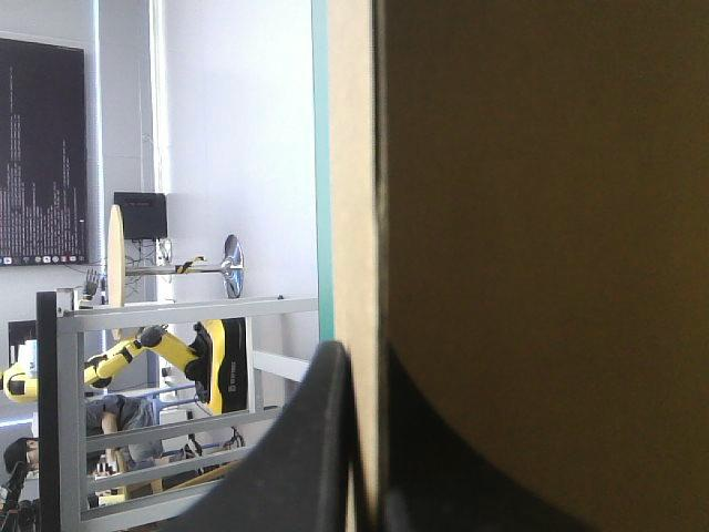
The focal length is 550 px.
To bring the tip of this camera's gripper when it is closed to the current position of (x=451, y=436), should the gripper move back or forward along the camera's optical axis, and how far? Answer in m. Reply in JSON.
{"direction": "back", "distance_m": 0.041}

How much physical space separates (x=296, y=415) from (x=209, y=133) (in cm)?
410.7

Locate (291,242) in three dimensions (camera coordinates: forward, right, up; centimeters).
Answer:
(280.8, -29.9, -1.8)

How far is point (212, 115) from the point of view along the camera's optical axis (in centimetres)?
393.9

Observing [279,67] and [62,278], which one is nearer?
[279,67]

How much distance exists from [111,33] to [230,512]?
19.765ft

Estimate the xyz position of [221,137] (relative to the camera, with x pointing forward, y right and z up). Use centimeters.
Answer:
(376.8, -88.6, 69.2)

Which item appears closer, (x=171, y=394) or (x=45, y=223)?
(x=171, y=394)

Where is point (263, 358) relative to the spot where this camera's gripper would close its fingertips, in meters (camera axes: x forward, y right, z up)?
(2.864, -0.475, -0.622)

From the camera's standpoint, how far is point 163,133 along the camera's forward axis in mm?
5078

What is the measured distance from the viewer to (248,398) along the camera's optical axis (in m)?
3.17

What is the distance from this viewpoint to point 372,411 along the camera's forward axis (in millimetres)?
88

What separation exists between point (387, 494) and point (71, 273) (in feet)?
18.04

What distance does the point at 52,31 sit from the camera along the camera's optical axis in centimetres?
521.9

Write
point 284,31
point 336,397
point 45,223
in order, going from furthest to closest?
point 45,223 > point 284,31 > point 336,397

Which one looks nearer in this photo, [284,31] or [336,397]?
[336,397]

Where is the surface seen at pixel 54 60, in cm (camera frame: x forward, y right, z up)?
(507.5, -270.5, 163.5)

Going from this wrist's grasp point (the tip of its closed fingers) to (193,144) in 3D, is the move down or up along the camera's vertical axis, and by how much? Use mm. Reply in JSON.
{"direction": "up", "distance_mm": 777}

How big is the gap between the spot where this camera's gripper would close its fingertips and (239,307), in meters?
1.82

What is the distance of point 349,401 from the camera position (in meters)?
0.10

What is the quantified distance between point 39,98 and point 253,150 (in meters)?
2.90

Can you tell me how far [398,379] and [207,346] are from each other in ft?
11.58

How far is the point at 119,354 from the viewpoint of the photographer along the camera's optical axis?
3.22 meters

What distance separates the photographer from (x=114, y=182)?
5126 mm

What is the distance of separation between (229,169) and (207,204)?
1.768 feet

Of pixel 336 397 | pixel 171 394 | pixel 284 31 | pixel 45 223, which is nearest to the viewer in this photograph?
pixel 336 397

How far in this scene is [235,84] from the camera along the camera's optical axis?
3.53m
